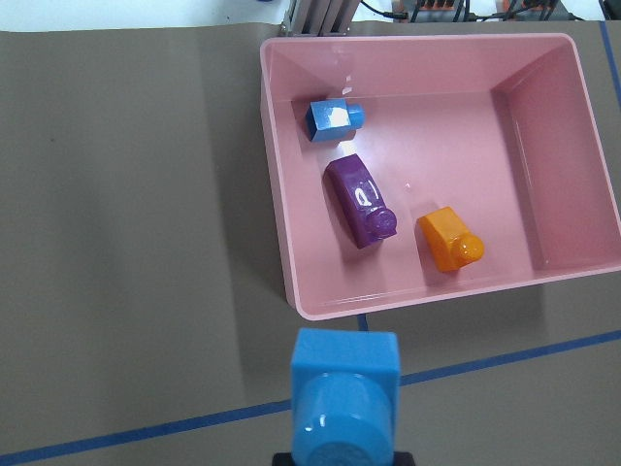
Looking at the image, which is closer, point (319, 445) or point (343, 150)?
point (319, 445)

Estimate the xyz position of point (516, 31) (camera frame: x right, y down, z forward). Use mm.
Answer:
(260, -258, 570)

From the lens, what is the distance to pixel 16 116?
0.433 m

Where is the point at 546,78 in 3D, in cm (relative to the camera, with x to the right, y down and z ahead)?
(25.6, -17.1, 48.9)

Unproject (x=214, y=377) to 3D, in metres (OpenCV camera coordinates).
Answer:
(-0.091, 0.134, 0.427)

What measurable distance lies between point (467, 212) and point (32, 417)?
474 millimetres

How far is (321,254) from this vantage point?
0.467m

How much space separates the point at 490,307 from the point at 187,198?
344 millimetres

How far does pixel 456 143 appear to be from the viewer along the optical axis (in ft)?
1.715

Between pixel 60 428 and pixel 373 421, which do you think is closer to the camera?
pixel 373 421

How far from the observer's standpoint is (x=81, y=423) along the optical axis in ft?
1.306

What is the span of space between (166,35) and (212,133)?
118mm

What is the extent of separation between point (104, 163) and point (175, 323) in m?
0.171

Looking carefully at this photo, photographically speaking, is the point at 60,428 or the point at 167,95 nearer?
the point at 60,428

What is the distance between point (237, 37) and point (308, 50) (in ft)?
0.402

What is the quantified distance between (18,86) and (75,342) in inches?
9.99

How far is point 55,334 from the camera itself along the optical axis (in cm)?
40.6

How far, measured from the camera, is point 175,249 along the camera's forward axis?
0.440 metres

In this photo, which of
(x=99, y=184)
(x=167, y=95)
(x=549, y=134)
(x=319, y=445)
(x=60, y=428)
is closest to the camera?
(x=319, y=445)

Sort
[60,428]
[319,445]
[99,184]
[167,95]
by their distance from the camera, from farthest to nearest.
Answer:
[167,95], [99,184], [60,428], [319,445]

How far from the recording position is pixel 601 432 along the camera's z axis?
1.634ft

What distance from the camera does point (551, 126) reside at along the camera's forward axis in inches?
19.34

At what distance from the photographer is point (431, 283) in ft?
1.597
